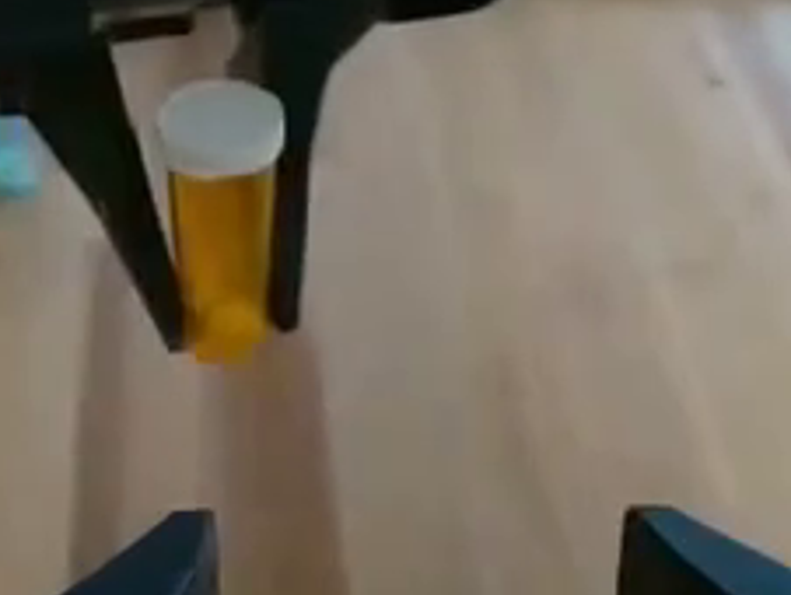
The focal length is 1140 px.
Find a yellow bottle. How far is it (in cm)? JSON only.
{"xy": [218, 113], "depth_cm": 24.5}
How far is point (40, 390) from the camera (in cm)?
40.6
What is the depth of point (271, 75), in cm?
26.1
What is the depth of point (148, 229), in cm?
26.5
